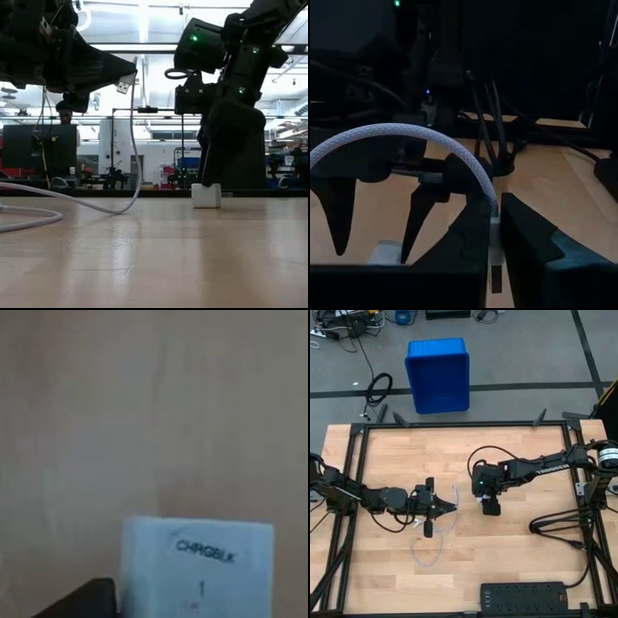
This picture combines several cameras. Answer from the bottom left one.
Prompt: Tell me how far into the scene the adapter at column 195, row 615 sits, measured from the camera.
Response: 10 cm.

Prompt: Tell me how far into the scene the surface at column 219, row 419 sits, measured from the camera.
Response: 14 cm.

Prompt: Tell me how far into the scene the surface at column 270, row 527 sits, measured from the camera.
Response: 11 cm.

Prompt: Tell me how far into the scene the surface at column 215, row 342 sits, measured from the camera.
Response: 14 cm.

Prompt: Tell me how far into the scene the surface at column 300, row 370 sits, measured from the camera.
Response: 14 cm.

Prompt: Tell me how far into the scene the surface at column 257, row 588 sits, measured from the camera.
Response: 11 cm.

